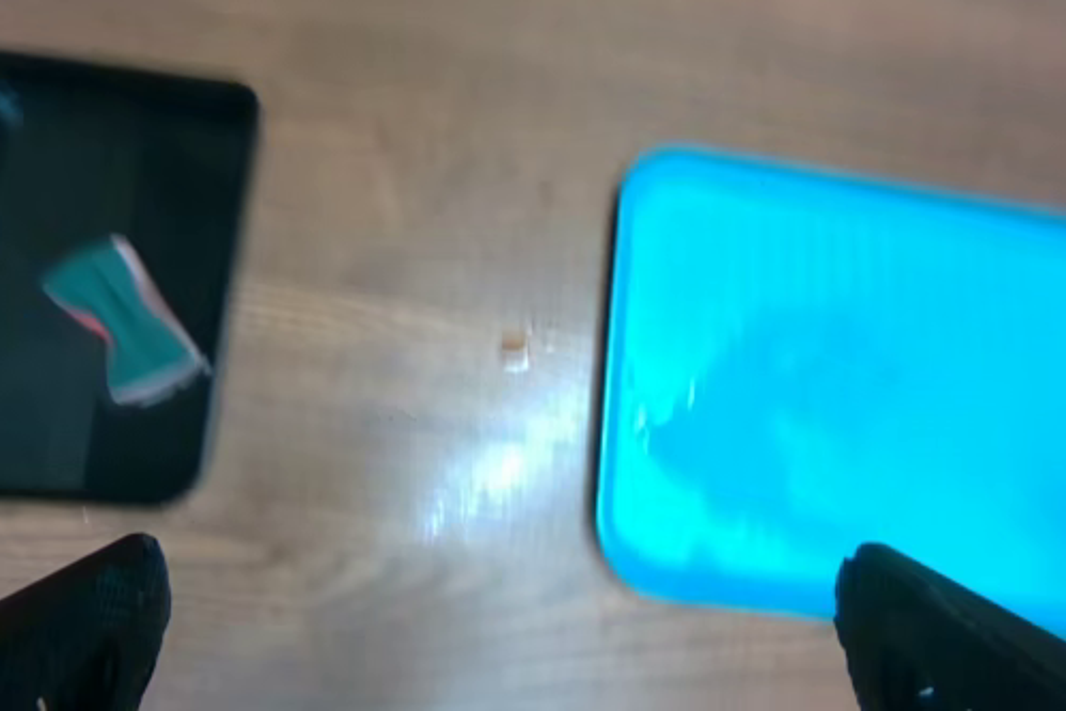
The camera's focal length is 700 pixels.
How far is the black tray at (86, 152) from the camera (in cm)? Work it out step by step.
Real size ≈ 26.4 cm
Edges: (13, 495), (81, 64)
Apparent size = √((81 - 13)² + (495 - 64)²) = 436 px
Depth = focal length · real size / apparent size = 700 · 26.4 / 436 = 42.4 cm
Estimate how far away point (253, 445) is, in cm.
42.5
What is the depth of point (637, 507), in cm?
44.8
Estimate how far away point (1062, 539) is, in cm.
48.6
